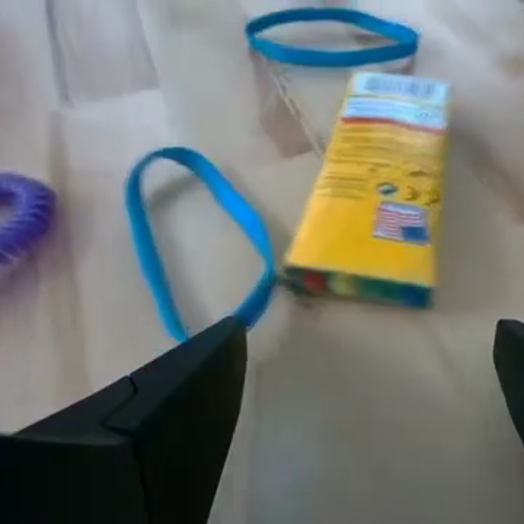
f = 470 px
### What left-right and up-down translation of the end effector aligns it with the yellow rectangular crayon box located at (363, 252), leaving depth alone? Measure in inches. Positive means right and down.
[-0.1, -0.7]

